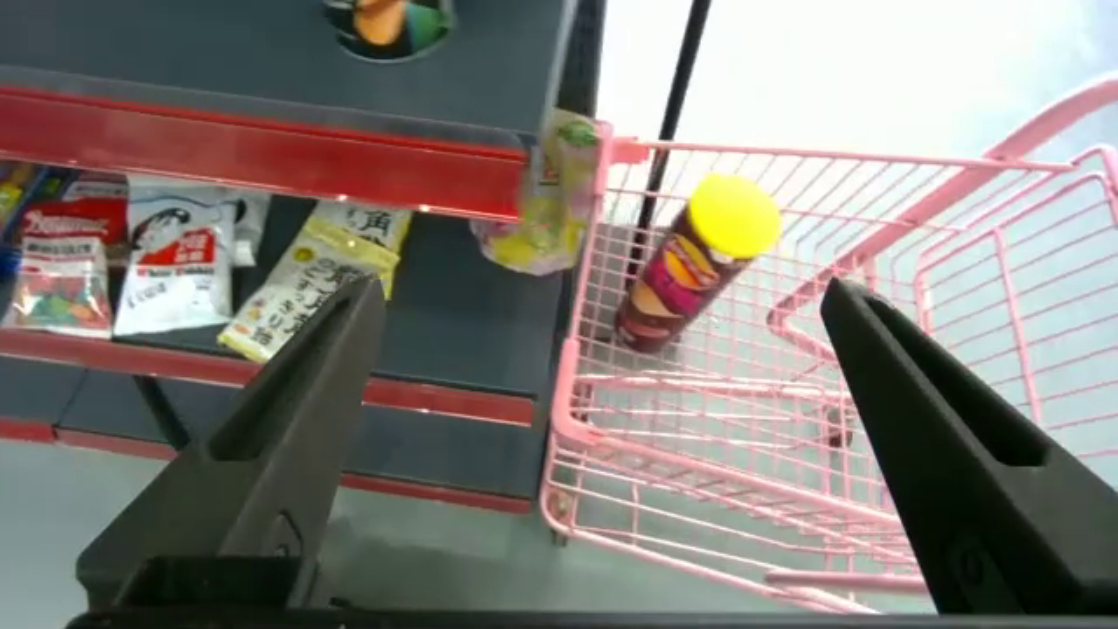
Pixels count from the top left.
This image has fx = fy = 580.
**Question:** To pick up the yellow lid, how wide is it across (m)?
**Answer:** Approx. 0.067 m.

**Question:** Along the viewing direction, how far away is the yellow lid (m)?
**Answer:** Approx. 0.400 m.

